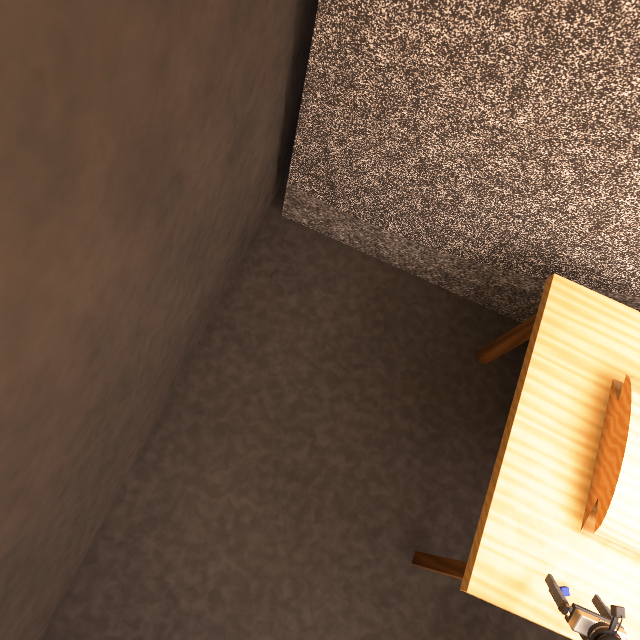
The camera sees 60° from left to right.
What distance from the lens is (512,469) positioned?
1.62 m

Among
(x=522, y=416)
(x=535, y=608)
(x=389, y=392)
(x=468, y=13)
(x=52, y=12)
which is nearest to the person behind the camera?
(x=52, y=12)

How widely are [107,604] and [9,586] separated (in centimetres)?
73.9

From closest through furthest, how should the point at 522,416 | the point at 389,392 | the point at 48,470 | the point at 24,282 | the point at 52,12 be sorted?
the point at 52,12
the point at 24,282
the point at 48,470
the point at 522,416
the point at 389,392

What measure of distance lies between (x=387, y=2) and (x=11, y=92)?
1125mm

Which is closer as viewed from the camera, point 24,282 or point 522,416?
point 24,282

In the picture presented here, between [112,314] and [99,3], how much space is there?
0.68m

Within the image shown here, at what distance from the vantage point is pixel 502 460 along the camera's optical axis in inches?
64.19

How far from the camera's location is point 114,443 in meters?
1.74

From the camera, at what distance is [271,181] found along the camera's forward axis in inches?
94.41

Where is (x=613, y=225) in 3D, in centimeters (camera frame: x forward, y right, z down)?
(182.8, 97.4, -31.3)

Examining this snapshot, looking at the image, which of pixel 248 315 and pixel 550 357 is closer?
pixel 550 357

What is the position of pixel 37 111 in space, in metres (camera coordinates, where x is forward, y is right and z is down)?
(0.684, -0.350, -0.259)

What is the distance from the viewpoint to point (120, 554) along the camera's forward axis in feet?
6.74

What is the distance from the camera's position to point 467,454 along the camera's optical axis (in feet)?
7.80

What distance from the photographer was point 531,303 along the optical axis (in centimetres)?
244.1

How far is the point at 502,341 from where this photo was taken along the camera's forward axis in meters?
2.29

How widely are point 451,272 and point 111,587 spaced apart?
6.100 ft

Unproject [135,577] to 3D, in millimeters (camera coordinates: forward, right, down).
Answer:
(2036, -682, 951)

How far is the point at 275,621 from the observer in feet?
6.76

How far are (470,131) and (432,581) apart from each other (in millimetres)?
1693

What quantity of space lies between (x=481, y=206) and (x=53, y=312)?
60.39 inches

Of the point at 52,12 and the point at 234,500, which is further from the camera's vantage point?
the point at 234,500
